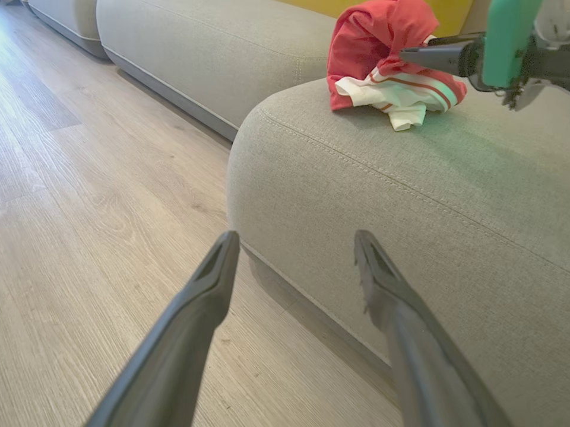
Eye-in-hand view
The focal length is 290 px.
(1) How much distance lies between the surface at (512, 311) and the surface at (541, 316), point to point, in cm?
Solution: About 2.1 cm
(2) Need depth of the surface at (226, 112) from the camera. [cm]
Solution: About 81.1 cm
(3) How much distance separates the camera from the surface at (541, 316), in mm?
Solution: About 230 mm
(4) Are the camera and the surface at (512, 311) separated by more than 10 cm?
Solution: Yes
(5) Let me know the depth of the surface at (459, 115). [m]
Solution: About 0.349 m
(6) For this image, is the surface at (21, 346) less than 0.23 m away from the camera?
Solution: No
